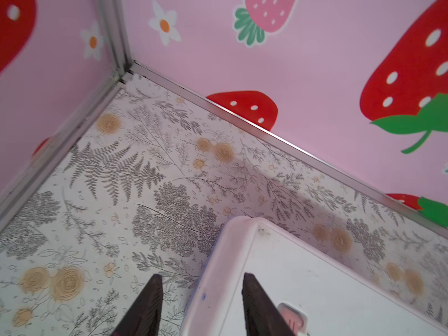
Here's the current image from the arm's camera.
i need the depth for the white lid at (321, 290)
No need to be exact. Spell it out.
nineteen centimetres
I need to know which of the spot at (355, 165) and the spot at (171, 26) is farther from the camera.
the spot at (355, 165)
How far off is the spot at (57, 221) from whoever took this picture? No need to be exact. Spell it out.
twenty-five centimetres
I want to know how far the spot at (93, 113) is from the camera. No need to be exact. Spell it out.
thirty-two centimetres
